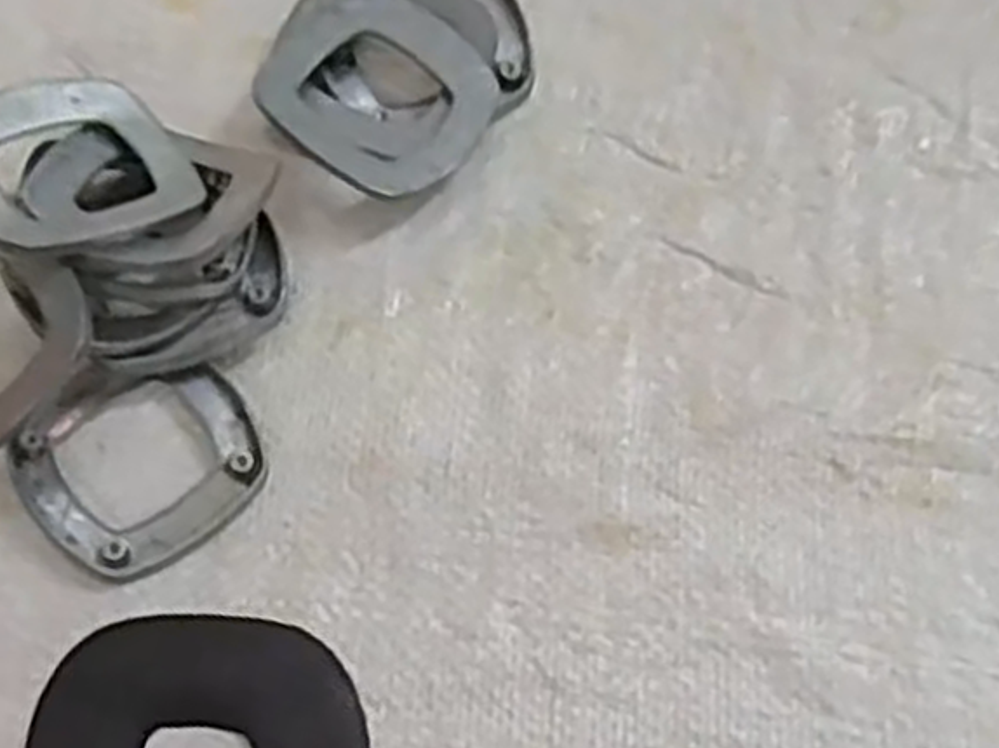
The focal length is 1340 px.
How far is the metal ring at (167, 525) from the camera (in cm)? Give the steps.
Edge pixels: (47, 537), (234, 387)
Physical span ≈ 6.3 cm
Apparent span = √((234 − 47)² + (537 − 387)²) = 240 px
Depth = focal length × physical span / apparent span = 1340 × 6.3 / 240 = 35.2 cm
